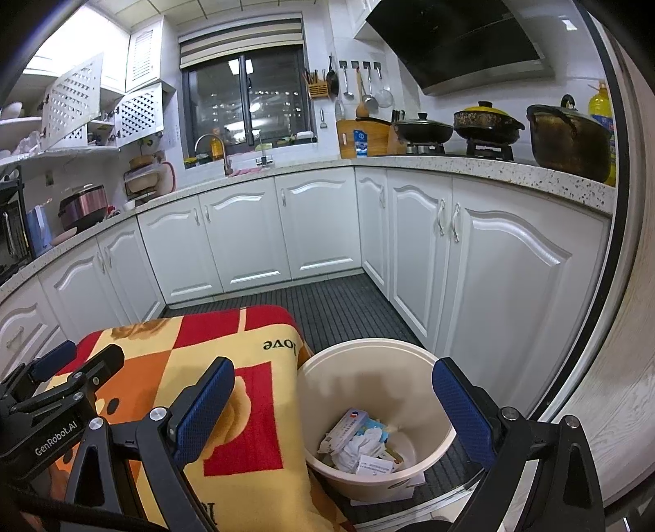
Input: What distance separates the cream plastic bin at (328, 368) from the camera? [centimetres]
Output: 43.3
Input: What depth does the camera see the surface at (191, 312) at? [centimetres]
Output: 146.6
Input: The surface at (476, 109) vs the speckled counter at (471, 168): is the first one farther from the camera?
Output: yes
